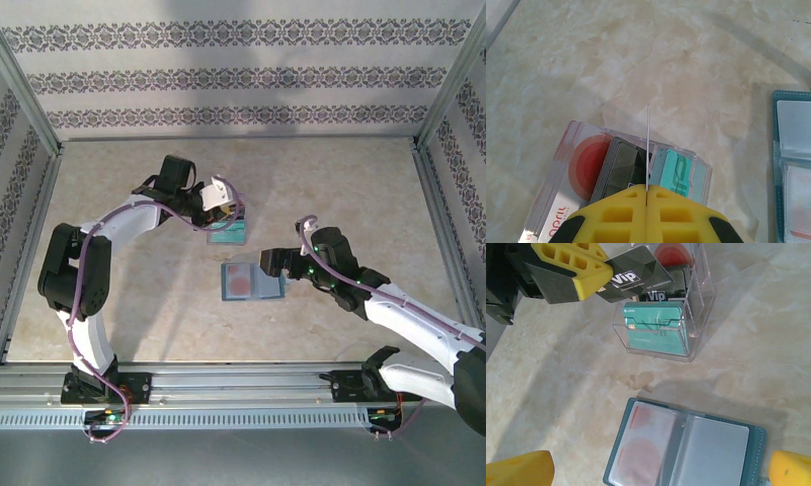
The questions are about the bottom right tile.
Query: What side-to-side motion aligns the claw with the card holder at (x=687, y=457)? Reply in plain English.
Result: Measured sideways from the fingers, the position of the card holder at (x=687, y=457) is 2.6cm to the right.
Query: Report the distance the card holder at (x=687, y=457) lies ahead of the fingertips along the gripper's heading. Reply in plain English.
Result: For the fingertips to be even with the card holder at (x=687, y=457), the arm must advance 8.7cm.
